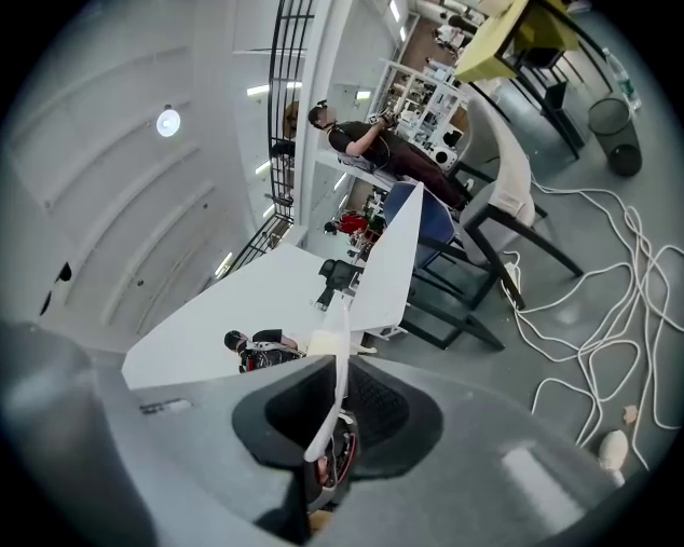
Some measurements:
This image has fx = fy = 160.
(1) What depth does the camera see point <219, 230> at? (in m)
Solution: Roughly 5.20 metres.
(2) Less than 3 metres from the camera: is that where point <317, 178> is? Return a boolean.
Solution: False
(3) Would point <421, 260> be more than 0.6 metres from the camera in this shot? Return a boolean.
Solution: True
